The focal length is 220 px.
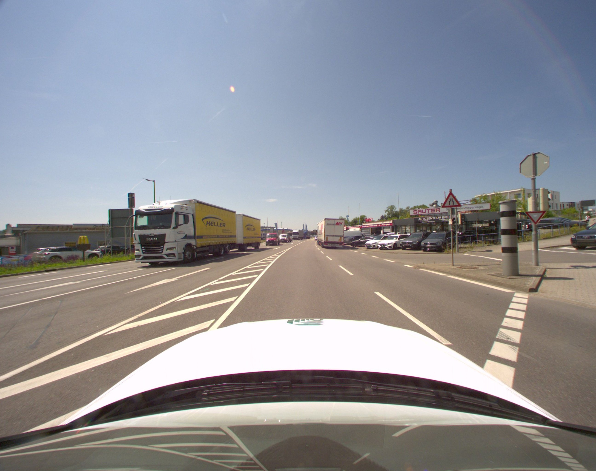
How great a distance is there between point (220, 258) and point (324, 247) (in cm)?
1708

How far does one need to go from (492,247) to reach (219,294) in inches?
832

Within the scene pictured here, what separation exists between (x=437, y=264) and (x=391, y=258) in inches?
180

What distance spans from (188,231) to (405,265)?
499 inches

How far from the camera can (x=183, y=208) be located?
13.4 m

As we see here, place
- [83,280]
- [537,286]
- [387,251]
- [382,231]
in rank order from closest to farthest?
[537,286] < [83,280] < [387,251] < [382,231]

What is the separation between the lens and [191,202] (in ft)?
47.9

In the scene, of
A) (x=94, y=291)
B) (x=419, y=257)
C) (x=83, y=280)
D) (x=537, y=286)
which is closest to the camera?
(x=537, y=286)

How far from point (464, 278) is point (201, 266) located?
1241 cm

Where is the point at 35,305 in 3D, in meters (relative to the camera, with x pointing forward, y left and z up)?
(5.58, 6.67, -1.77)

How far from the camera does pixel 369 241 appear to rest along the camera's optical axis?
26410mm

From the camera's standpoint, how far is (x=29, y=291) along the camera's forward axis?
25.0ft

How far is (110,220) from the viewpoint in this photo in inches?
752

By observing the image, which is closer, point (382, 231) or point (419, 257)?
point (419, 257)

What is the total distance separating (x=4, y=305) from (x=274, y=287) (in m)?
6.91

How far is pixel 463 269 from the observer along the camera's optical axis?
9.26 m

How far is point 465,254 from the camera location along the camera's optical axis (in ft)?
52.6

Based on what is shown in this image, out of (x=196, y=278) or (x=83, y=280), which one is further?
(x=83, y=280)

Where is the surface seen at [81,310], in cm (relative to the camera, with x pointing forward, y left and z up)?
(505, 500, -170)

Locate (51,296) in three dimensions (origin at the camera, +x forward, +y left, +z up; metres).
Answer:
(6.64, 7.46, -1.82)

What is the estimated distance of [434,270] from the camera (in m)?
10.1

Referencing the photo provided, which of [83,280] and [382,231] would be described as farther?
[382,231]

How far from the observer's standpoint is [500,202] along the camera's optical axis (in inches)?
303
